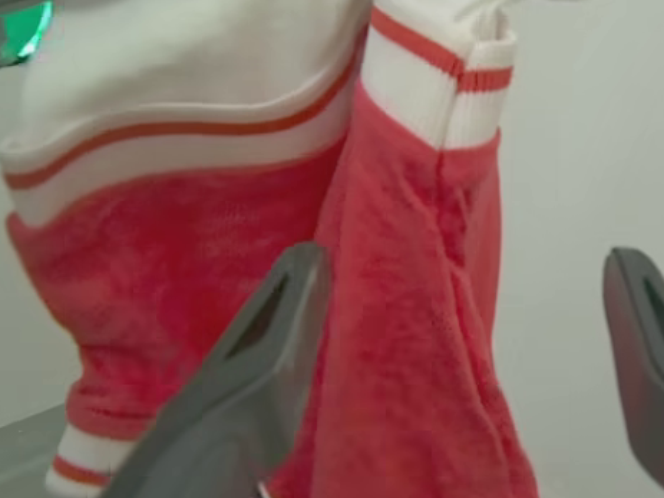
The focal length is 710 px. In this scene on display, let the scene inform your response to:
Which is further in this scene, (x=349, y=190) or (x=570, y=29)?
(x=570, y=29)

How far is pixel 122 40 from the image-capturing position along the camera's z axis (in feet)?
0.403

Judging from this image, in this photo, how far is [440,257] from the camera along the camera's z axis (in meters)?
0.107

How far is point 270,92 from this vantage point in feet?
0.414

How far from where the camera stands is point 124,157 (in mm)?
128

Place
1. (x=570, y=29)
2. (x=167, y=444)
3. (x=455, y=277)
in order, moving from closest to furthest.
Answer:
(x=167, y=444), (x=455, y=277), (x=570, y=29)

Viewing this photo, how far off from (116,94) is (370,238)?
0.159ft

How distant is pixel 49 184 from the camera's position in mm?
127

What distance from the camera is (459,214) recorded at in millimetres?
108

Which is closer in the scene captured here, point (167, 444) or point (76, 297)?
point (167, 444)

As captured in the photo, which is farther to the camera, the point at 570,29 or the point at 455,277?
the point at 570,29

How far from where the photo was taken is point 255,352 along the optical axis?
0.298ft

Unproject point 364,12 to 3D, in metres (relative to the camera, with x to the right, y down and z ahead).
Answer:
(0.006, -0.043, 0.127)

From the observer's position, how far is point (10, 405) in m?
0.857

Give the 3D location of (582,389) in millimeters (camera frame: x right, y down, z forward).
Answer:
(251, 144, 682)

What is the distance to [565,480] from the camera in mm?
730

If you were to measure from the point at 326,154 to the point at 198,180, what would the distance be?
0.023 meters

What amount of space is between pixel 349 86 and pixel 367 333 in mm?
46

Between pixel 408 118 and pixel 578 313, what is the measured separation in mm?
606

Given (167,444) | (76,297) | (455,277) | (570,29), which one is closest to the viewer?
(167,444)

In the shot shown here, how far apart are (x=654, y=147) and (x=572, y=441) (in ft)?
1.087

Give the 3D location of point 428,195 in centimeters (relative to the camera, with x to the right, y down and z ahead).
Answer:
(1.4, -0.8, 10.7)

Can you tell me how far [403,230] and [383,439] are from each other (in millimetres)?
35
